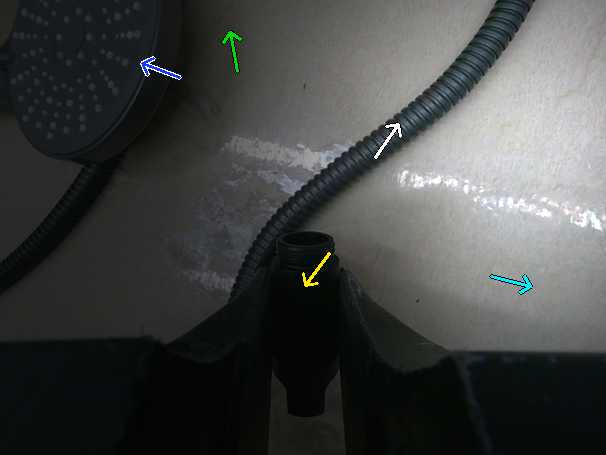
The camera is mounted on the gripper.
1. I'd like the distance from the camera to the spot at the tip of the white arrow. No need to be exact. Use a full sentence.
The spot at the tip of the white arrow has a depth from the camera of 16 cm.
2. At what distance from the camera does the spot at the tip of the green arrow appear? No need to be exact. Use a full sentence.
The spot at the tip of the green arrow lies at roughly 19 cm from the camera.
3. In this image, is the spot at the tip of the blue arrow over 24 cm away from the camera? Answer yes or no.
No.
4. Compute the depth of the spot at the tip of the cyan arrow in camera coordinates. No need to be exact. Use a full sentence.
Looking through the camera, the spot at the tip of the cyan arrow is about 16 cm away.
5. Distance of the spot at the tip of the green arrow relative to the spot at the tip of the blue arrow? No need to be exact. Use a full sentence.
The actual distance between the spot at the tip of the blue arrow and the spot at the tip of the green arrow is close to 6 cm.
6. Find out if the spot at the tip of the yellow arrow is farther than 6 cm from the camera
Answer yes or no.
Yes.
